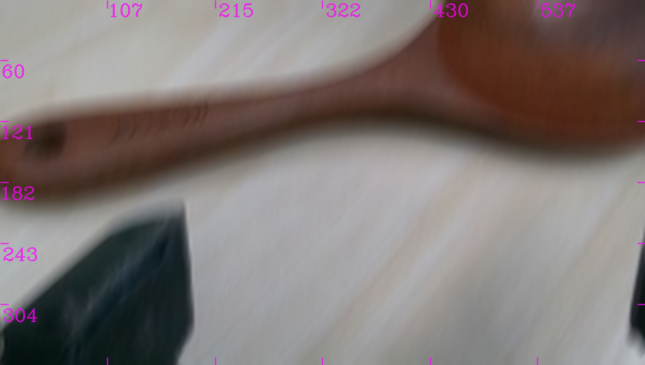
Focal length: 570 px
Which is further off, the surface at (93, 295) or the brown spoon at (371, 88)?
the brown spoon at (371, 88)
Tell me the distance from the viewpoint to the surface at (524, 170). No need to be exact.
approximately 16 cm
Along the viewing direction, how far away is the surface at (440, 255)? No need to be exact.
approximately 15 cm
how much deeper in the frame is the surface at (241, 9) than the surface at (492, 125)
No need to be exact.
approximately 3 cm
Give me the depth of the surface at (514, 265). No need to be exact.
approximately 15 cm
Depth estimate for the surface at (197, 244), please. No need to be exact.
approximately 15 cm
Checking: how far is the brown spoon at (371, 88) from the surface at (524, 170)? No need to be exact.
approximately 5 cm
